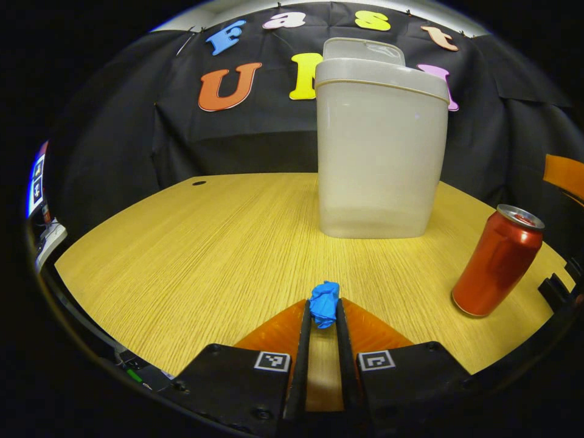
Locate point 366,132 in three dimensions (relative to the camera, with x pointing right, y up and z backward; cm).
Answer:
(8.2, 11.5, -19.4)

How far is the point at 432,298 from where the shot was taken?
14.1cm

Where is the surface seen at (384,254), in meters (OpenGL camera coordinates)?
(0.116, -0.052, -0.223)

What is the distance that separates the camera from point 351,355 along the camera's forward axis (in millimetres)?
67

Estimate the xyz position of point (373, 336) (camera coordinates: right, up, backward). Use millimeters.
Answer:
(42, -74, -82)

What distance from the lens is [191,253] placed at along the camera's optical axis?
0.796 ft

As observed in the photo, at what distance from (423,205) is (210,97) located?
2.864 feet

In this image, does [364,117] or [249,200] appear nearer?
[364,117]

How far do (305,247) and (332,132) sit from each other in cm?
16.8

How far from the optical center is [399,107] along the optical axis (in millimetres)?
167

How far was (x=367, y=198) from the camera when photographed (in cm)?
23.5

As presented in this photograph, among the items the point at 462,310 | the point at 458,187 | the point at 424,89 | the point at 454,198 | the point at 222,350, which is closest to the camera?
the point at 222,350

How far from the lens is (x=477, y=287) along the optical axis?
0.100 m

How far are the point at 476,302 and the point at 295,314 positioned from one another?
162mm

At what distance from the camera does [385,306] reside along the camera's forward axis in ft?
0.488

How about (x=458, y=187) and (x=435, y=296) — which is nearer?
(x=435, y=296)

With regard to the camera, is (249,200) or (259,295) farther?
(249,200)

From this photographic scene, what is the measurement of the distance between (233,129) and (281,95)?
0.230m

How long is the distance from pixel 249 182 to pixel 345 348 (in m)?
0.574

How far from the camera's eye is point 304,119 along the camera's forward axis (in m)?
0.612

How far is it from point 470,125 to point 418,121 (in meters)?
0.719

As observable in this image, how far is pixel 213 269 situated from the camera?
214 mm

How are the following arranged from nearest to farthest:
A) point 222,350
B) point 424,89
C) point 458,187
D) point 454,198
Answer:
point 222,350
point 424,89
point 454,198
point 458,187
